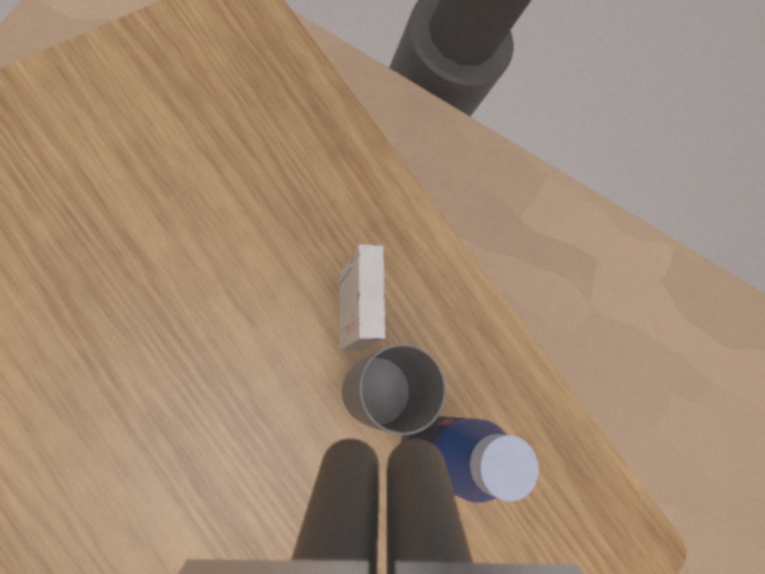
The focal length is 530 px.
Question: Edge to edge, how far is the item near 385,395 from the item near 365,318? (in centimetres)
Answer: 0.5 cm

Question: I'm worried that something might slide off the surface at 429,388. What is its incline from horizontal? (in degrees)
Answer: 89 degrees

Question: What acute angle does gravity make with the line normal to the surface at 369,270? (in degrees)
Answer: 0 degrees

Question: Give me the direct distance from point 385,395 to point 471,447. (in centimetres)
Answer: 10.3 cm

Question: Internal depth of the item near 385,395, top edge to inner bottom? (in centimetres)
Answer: 6.8 cm

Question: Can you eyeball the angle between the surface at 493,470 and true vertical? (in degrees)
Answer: 90 degrees

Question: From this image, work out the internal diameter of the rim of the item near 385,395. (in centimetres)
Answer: 4.8 cm

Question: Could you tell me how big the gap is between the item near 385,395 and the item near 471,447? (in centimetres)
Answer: 0.8 cm

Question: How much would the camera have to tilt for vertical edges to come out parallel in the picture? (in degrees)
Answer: 72 degrees

